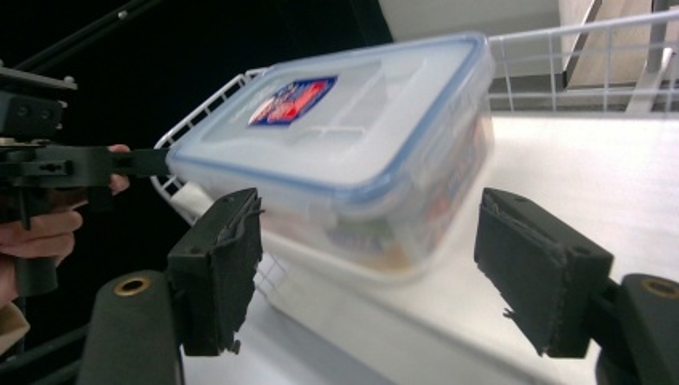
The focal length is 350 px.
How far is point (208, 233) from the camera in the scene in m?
0.076

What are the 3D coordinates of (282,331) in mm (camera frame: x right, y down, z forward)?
(-70, 173, 432)

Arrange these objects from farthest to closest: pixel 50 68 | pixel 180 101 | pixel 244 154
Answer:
pixel 180 101 > pixel 50 68 > pixel 244 154

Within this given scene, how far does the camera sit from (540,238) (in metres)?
0.075

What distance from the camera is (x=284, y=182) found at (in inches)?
6.17

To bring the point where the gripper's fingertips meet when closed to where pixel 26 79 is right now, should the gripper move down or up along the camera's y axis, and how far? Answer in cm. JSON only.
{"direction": "up", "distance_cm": 9.8}

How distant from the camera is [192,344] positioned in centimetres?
7.2

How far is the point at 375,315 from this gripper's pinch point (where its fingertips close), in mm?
297

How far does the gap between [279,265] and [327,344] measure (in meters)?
0.142

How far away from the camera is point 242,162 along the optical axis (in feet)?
0.604

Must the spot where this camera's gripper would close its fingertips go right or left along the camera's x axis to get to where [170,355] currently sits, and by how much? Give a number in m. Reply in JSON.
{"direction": "left", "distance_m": 0.034}

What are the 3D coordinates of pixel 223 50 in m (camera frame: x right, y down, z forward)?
(-0.383, -0.469, 1.151)

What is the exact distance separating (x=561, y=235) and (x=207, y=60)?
1.228m

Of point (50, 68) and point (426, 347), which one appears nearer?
point (426, 347)

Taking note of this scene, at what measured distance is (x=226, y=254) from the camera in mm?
75

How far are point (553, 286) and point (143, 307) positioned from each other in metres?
0.079

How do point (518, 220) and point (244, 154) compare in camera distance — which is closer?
point (518, 220)

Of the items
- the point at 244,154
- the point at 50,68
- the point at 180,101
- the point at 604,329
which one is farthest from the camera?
the point at 180,101

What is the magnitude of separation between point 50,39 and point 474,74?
1081mm

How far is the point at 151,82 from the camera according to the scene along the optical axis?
101.7cm

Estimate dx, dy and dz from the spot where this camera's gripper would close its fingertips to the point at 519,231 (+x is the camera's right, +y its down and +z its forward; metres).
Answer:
(0.033, 0.003, -0.031)

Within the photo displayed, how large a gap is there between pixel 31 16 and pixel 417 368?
43.73 inches

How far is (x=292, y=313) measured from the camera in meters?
0.430

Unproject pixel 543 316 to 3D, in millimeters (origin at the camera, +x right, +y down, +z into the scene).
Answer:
(44, 27, 74)

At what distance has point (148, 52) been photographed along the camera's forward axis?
0.995m

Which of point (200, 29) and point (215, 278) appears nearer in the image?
point (215, 278)
